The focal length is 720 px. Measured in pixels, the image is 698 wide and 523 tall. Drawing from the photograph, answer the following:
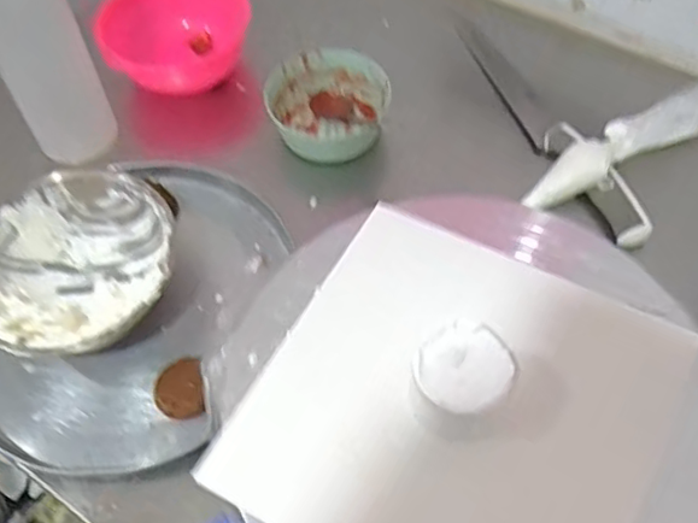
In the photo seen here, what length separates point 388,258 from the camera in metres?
0.468

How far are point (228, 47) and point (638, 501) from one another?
56.2 cm

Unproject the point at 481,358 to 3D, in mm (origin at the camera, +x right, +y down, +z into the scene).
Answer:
(69, 51, 378)

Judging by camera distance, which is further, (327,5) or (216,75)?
(327,5)

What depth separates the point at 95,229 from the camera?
626 millimetres

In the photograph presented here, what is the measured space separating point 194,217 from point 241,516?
33.4 centimetres

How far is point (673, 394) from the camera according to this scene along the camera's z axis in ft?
1.317

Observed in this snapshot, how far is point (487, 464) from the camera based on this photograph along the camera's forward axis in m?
0.388

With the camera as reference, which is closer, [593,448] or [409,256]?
[593,448]

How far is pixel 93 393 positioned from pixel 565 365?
372mm

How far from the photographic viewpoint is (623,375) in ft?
1.347

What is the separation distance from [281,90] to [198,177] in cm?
12.4

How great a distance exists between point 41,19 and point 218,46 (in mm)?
180

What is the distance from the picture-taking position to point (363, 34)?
894 millimetres

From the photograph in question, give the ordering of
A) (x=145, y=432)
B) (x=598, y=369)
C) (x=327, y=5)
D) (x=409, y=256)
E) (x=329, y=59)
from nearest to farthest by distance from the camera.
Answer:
(x=598, y=369), (x=409, y=256), (x=145, y=432), (x=329, y=59), (x=327, y=5)

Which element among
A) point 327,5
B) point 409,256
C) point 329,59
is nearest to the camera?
point 409,256

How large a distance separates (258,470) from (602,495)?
18.1 centimetres

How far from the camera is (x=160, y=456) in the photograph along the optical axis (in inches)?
20.81

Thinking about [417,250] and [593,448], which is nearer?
[593,448]

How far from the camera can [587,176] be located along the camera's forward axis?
0.639 metres

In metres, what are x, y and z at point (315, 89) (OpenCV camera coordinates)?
(-0.034, -0.175, 0.732)

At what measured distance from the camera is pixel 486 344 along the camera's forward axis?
382 mm

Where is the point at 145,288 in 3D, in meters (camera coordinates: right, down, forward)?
(-0.154, 0.020, 0.539)
